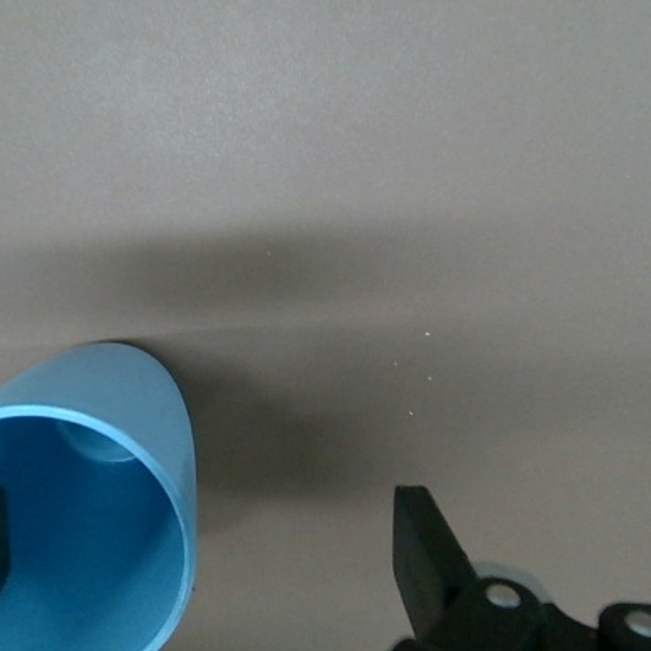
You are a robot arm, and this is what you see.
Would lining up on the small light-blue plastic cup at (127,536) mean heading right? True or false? false
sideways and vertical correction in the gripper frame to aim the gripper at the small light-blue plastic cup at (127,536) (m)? 0.030 left, then 0.042 down
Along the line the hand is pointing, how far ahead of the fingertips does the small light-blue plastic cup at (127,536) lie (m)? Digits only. 0.059
